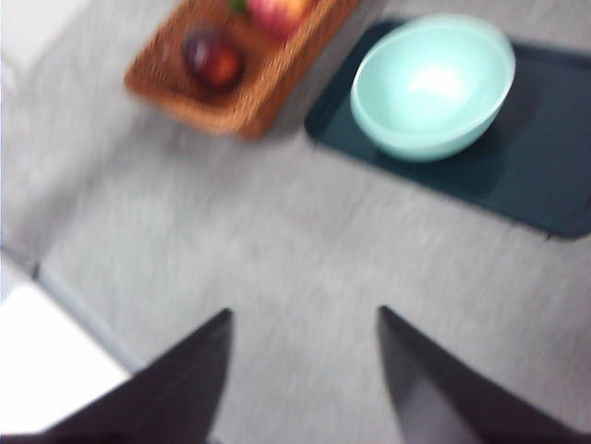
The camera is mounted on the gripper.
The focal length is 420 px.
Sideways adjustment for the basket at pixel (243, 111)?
Left: 5.4cm.

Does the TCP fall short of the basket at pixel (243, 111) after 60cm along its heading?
No.

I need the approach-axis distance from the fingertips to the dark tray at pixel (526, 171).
21.4cm.

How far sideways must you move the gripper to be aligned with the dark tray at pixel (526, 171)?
Right: 17.4cm.

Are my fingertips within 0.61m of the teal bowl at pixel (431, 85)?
Yes.

